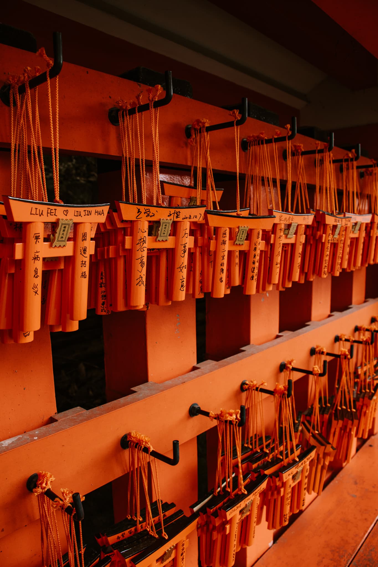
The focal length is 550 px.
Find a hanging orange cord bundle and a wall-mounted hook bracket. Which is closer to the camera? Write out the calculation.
Hanging orange cord bundle: pixel (51, 125), depth ~ 58.0 cm
Wall-mounted hook bracket: pixel (147, 105), depth ~ 66.6 cm
Depths: 58.0 < 66.6
Closer to the camera: hanging orange cord bundle
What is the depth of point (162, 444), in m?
0.82
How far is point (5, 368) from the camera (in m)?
0.68
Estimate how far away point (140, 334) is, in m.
0.85
